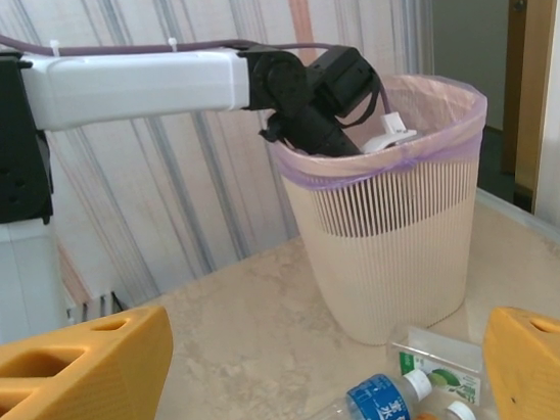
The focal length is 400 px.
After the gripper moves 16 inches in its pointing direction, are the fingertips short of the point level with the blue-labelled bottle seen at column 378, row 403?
no
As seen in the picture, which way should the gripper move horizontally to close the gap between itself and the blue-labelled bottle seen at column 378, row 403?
right
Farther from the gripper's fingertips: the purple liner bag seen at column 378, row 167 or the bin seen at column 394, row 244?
the bin
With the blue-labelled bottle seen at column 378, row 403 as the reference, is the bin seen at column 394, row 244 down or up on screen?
up
